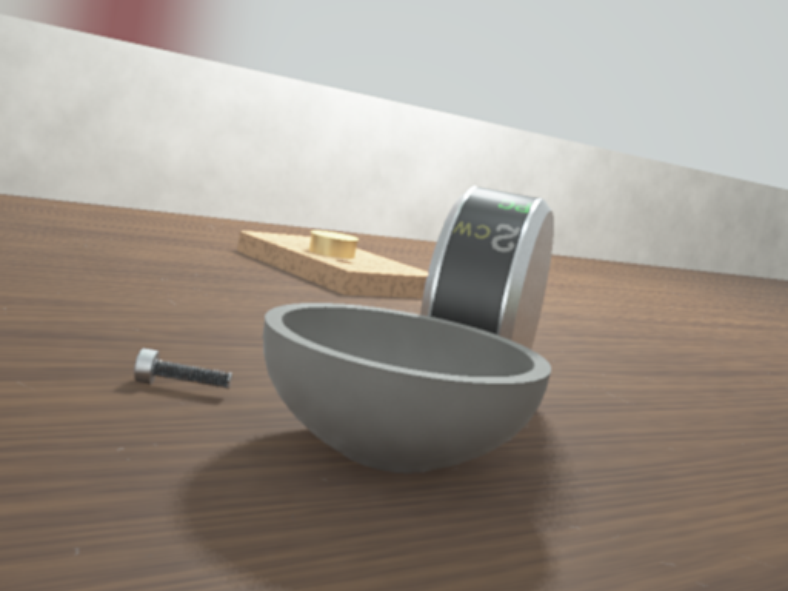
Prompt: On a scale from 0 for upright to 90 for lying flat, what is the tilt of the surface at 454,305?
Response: About 0 degrees

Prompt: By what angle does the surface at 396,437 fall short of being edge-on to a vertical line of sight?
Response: About 35 degrees

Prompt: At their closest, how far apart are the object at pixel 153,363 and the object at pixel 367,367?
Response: About 1.0 inches

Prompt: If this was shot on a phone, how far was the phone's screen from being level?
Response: About 81 degrees

